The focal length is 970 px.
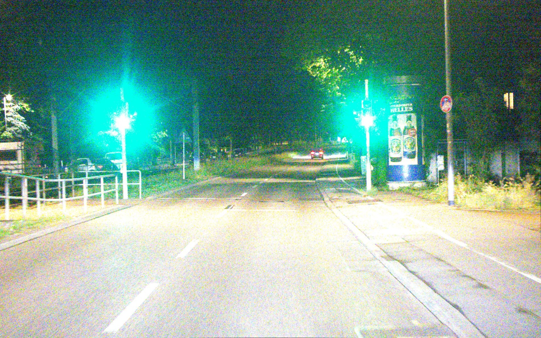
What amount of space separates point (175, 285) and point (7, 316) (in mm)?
2624

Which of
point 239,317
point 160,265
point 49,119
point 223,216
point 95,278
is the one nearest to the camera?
point 239,317

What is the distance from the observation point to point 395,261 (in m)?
13.3

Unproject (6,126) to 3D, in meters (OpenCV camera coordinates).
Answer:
(-20.16, -3.01, 74.16)

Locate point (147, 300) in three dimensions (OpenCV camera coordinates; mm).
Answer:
(-1272, 1404, 10114)

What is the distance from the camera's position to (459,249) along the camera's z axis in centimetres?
1454

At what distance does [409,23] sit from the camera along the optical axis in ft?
164

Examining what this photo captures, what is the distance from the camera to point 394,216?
22.2m

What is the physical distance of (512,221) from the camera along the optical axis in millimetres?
18768

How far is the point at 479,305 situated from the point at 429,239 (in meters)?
7.39

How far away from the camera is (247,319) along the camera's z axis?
9083mm

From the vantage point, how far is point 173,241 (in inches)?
673

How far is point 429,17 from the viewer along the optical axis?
50365 millimetres

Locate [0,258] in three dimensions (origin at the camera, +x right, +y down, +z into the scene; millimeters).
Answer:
(-3916, 1347, 14113)

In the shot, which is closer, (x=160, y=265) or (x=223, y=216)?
(x=160, y=265)

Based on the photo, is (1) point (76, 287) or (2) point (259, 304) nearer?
(2) point (259, 304)

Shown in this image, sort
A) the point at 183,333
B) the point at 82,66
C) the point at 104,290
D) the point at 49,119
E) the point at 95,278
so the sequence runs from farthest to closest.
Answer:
1. the point at 49,119
2. the point at 82,66
3. the point at 95,278
4. the point at 104,290
5. the point at 183,333

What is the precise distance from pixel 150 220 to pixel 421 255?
32.2 feet

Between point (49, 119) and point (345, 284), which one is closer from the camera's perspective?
point (345, 284)

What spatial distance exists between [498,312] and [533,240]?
22.4 feet

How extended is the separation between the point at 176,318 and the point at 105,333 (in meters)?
1.01

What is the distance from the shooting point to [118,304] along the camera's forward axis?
32.7 feet

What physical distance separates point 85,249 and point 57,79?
2023 inches
